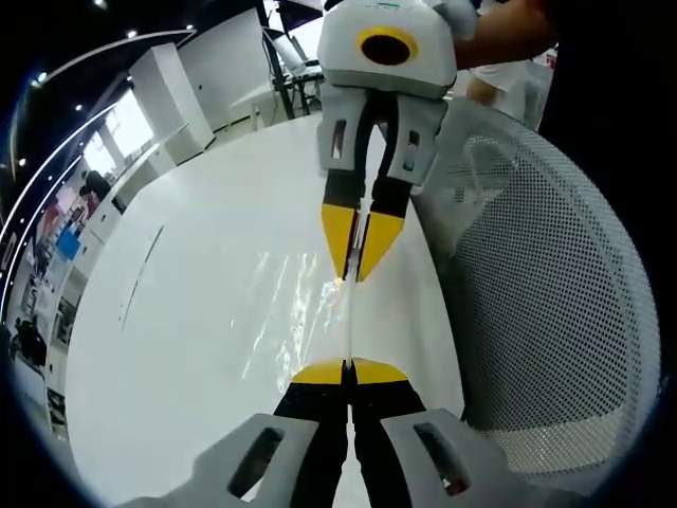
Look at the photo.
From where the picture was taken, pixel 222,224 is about 37.9 centimeters away.
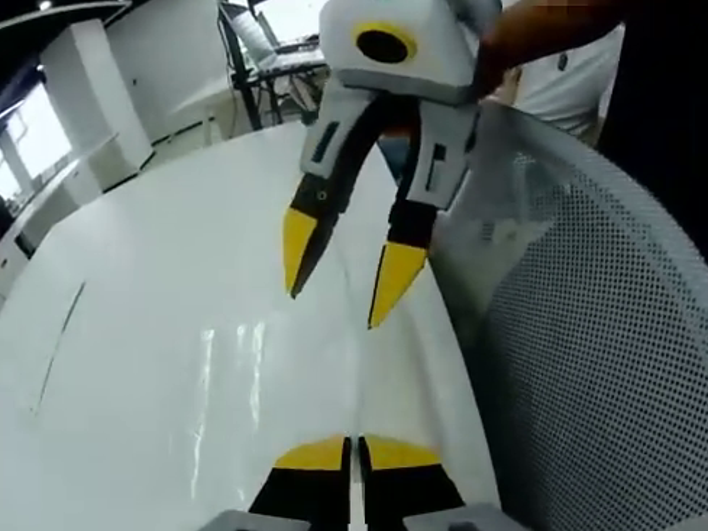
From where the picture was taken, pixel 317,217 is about 16.1 centimeters away.
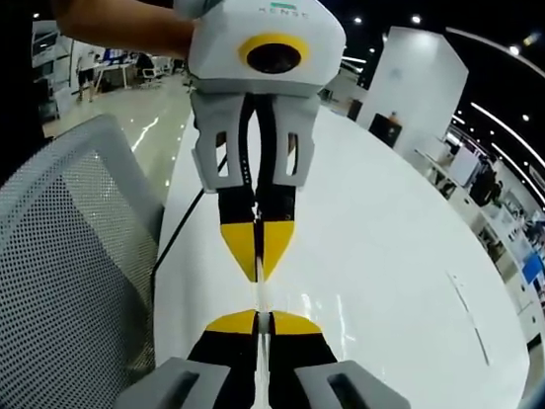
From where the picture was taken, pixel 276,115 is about 11.9 centimeters away.
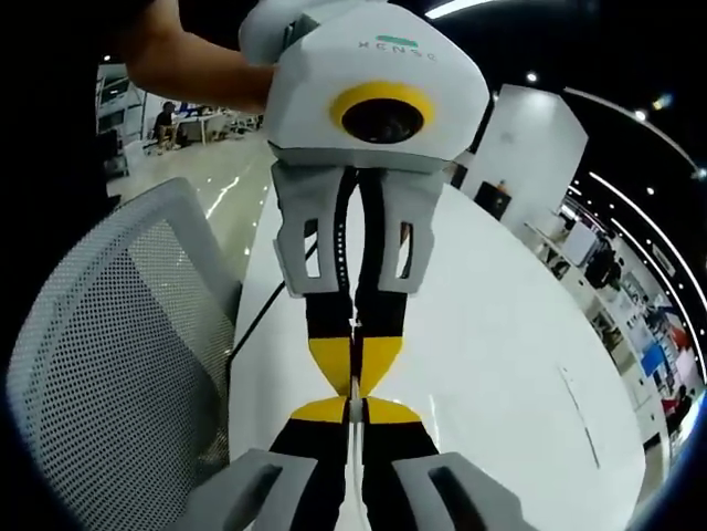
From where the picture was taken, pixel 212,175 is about 240.9 centimeters away.
